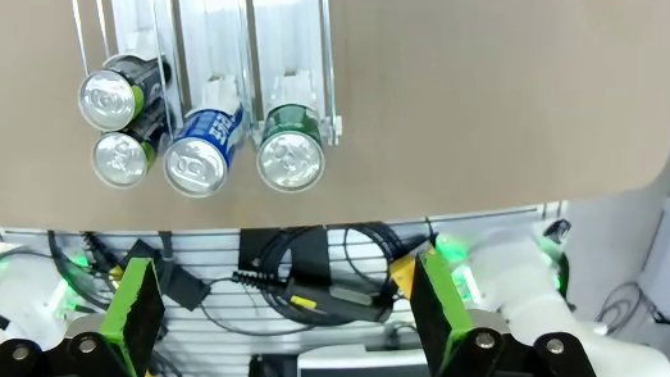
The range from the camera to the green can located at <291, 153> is 0.35 m.
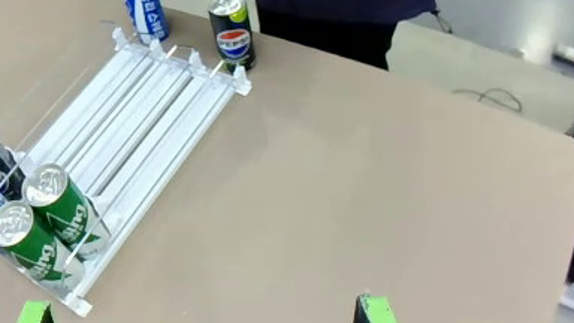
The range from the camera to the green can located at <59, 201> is 0.53 m.
